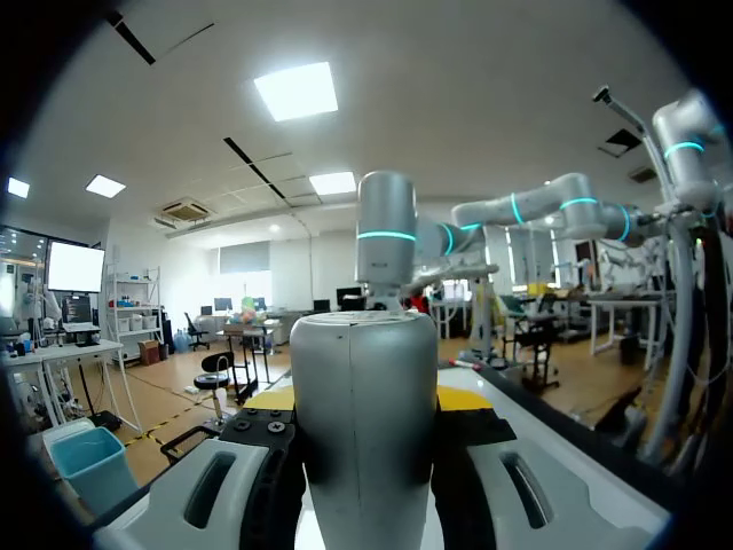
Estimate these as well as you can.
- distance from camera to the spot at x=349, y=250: 4988 millimeters
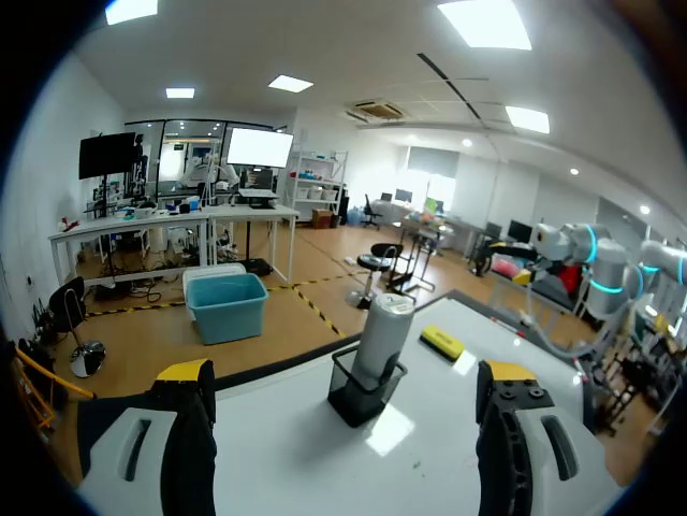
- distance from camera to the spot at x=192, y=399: 55 millimeters
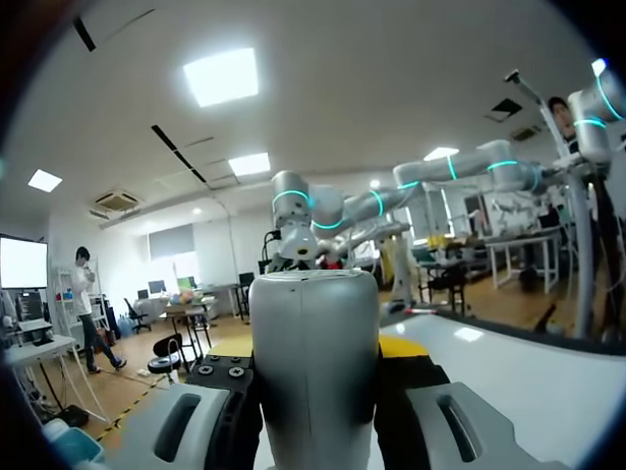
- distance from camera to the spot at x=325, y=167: 3886 millimeters
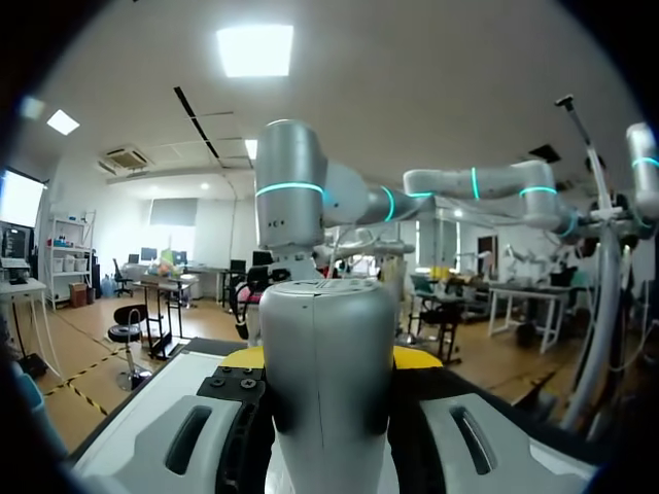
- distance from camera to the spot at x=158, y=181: 3210 millimeters
